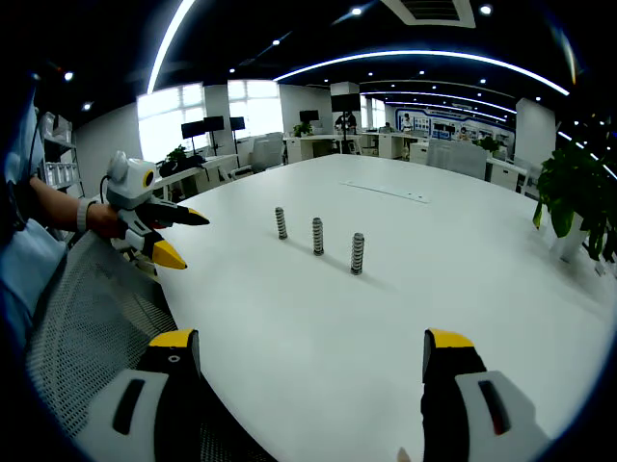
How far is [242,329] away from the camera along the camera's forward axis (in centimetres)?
20.2

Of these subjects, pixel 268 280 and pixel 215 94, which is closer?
pixel 268 280

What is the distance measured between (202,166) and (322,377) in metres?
2.249

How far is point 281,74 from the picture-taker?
13.548ft

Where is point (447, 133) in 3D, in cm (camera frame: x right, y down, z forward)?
(462.4, -354.3, 510.5)

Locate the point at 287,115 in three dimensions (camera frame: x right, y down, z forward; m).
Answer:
(-0.723, -3.588, 5.158)

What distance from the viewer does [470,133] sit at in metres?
4.648

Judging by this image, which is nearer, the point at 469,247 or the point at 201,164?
the point at 469,247

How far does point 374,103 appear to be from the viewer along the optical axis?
5946 mm

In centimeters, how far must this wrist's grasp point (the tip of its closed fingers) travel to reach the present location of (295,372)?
7.5

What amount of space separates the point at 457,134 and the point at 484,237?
7560 mm

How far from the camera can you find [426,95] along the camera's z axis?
5.118 meters

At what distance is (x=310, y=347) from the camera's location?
18.1cm

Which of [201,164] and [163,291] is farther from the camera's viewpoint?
[201,164]

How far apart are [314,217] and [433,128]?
7702 mm

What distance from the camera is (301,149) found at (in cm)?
379.5

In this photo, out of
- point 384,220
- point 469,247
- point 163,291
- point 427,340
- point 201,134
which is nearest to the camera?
point 427,340

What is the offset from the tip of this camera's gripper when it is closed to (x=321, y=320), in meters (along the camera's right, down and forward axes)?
(0.006, 0.031, 0.085)

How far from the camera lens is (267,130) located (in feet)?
16.160

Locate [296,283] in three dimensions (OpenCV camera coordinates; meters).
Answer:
(-0.021, 0.063, 0.266)

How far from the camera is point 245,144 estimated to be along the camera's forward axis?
4.520m

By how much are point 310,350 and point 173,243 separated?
38.9 centimetres

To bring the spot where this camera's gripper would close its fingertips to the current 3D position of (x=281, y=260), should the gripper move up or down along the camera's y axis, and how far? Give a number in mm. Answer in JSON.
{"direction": "up", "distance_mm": 25}

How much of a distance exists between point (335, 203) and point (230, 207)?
293 millimetres

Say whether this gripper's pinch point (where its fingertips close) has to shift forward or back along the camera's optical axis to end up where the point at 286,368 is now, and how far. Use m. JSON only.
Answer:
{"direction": "forward", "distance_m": 0.036}

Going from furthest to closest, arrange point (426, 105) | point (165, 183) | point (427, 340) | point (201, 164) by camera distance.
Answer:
point (426, 105), point (201, 164), point (165, 183), point (427, 340)

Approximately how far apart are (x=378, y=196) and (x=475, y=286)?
0.365m
